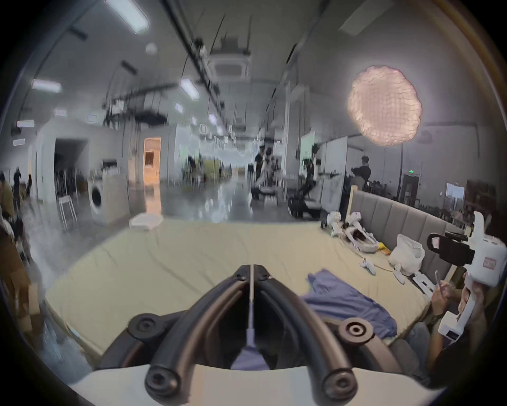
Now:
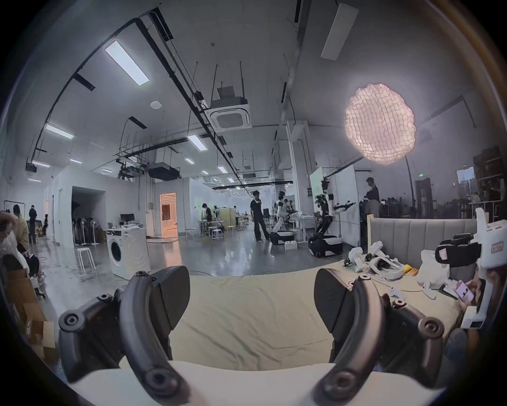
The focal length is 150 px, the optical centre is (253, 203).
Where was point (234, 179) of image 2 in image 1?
[223, 130]
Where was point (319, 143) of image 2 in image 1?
[317, 109]
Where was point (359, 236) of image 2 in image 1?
[339, 206]
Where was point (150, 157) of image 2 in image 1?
[138, 102]
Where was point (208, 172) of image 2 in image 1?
[196, 121]
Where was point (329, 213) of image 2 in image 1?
[314, 178]
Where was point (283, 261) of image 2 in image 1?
[261, 215]
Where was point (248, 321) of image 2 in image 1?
[222, 265]
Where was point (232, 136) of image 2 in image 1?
[228, 87]
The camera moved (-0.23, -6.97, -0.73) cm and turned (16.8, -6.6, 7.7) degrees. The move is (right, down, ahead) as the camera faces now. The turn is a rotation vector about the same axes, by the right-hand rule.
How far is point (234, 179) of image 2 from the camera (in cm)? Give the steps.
In image 1: (223, 130)
Lens distortion: too large to triangulate
Estimated depth: about 807.6 cm
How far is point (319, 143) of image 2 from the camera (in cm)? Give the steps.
In image 1: (317, 109)
Lens distortion: too large to triangulate
Estimated depth: about 667.7 cm
